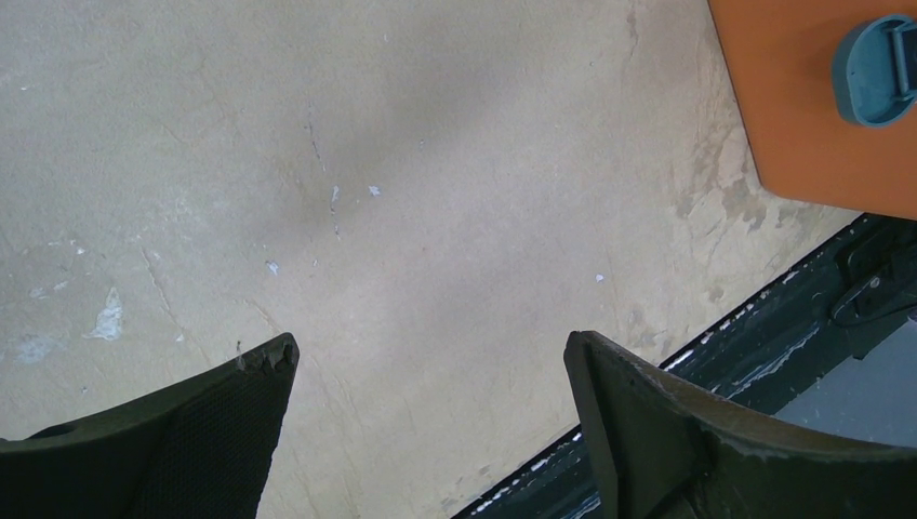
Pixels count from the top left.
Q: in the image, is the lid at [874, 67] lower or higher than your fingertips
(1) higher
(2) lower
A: 1
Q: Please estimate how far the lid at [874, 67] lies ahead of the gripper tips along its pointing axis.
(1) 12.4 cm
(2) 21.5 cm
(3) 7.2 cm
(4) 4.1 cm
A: 1
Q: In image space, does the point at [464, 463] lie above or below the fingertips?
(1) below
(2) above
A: 1
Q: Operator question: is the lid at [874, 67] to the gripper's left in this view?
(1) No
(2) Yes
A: 1
